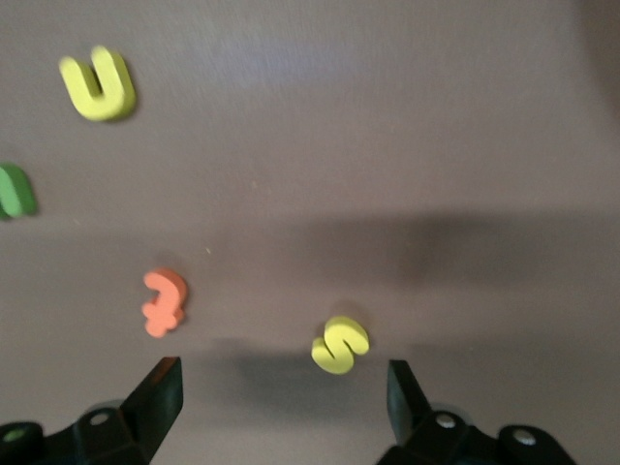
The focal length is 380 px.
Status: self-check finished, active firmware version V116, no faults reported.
1. How far is the point located at (164, 302) to the spot at pixel (449, 421)?
12.5 cm
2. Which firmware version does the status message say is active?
The active firmware version is V116.
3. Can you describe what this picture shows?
A black two-fingered gripper is in front of a plain grey surface with a few colourful letter-like pieces scattered on it.
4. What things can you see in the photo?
There are two yellow letter-shaped pieces, an orange curvy piece, part of a green piece, and two black gripper fingers on or over a grey surface.
5. whether the spot at pixel (424, 233) is farther from the viewer than the spot at pixel (41, 346)
Return a boolean.
false
6. Tell me how far into the scene the spot at pixel (186, 67) sits, measured from the camera.
15.1 cm
7. Which one is farther, camera-wise: the spot at pixel (449, 421) or the point located at (164, 302)?
the point located at (164, 302)
